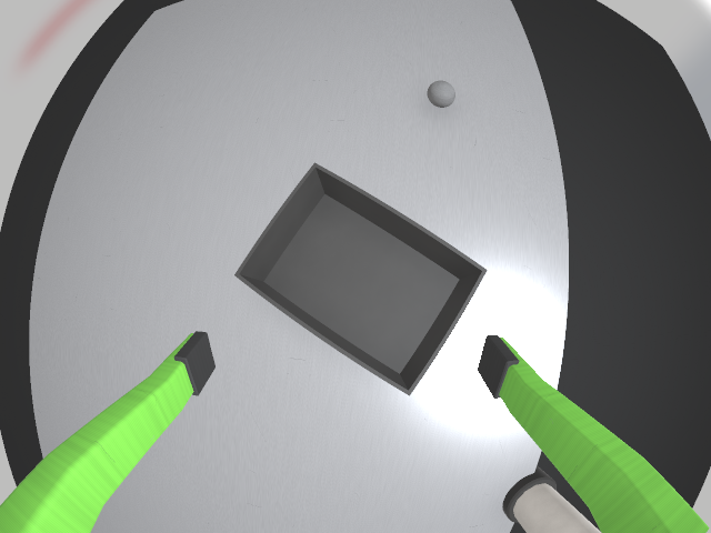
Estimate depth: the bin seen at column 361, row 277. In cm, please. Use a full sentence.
The camera's distance to the bin seen at column 361, row 277 comes out to 34.6 centimetres.
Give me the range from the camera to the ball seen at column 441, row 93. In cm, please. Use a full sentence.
Seen from the camera, the ball seen at column 441, row 93 lies at a depth of 34.7 centimetres.
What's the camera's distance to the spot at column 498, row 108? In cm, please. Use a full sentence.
The distance between the lens and the spot at column 498, row 108 is 38.3 centimetres.
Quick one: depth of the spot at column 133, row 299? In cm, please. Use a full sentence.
The camera's distance to the spot at column 133, row 299 comes out to 35.7 centimetres.
